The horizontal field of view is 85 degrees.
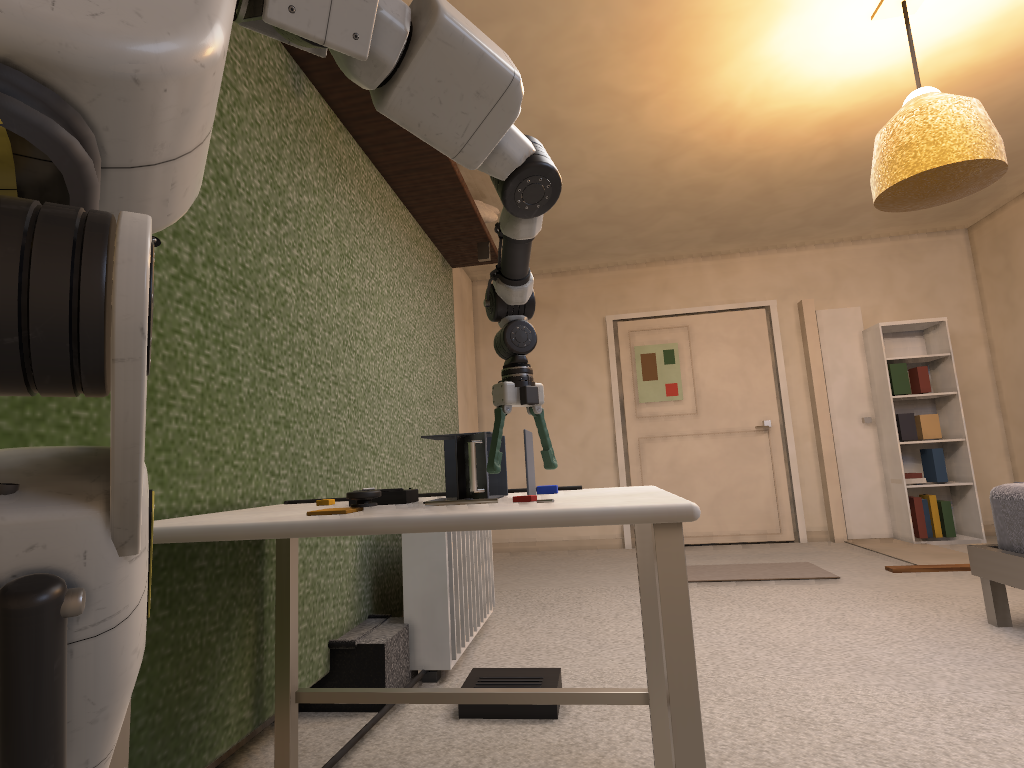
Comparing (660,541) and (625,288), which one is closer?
(660,541)

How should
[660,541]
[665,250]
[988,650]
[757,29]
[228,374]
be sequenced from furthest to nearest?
1. [665,250]
2. [757,29]
3. [988,650]
4. [228,374]
5. [660,541]

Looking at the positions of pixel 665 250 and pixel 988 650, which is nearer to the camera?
pixel 988 650

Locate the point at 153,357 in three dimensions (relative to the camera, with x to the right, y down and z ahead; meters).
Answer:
(-0.806, -0.060, 1.257)

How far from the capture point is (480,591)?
2.639 meters

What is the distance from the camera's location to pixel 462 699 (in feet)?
4.835

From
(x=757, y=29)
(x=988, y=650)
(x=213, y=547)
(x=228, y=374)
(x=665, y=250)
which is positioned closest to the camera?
(x=213, y=547)

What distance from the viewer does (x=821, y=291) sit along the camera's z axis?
518.1cm

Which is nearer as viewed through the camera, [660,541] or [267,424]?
[660,541]

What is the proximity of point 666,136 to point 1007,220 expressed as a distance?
3.363m

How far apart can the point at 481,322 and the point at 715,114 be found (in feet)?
9.901

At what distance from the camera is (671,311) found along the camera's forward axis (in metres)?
5.309

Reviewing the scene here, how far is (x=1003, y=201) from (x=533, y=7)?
14.666ft

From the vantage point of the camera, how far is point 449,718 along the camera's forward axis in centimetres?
180.5

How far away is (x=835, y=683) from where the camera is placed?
1906 mm

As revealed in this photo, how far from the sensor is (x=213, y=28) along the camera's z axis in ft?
1.227

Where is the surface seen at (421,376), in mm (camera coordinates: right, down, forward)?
(-520, -43, 3211)

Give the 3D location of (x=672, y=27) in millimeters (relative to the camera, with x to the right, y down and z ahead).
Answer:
(721, -1601, 2510)

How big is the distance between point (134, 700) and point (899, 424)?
5288mm

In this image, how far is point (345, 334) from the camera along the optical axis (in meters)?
2.255

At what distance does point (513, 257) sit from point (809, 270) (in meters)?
5.110

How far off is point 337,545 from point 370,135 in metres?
1.750

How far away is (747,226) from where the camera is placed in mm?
4747
